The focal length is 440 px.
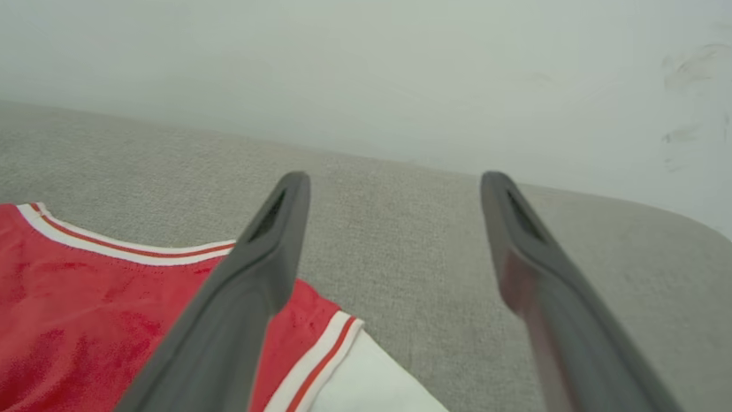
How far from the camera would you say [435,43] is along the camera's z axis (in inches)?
20.67

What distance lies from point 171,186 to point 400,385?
0.234 m

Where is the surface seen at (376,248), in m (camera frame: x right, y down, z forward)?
(0.008, 0.030, 0.312)

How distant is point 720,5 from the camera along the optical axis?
0.457 metres

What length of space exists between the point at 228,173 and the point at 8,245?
154 mm

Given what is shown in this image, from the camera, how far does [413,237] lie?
1.076 feet

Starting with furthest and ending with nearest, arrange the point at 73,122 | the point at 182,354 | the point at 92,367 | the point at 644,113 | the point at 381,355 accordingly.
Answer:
the point at 644,113 > the point at 73,122 > the point at 381,355 > the point at 92,367 > the point at 182,354

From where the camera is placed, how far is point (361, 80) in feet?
1.849

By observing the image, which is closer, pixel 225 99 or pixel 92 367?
pixel 92 367

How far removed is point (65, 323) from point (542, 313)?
0.229 metres

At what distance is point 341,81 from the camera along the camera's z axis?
0.569m

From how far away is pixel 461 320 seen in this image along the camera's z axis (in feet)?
0.877

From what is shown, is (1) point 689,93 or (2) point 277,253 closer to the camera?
(2) point 277,253

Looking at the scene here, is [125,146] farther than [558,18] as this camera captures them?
No

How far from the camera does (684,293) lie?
31.5 cm

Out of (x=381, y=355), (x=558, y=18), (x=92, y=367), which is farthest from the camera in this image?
(x=558, y=18)

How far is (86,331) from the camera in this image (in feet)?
0.711

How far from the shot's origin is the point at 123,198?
1.076ft

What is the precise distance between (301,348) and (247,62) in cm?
44.9

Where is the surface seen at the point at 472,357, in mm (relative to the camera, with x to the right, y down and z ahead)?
(60, 84, 247)

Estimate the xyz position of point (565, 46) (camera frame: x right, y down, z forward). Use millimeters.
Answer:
(250, -200, 506)

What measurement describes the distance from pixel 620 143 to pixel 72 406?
626 millimetres
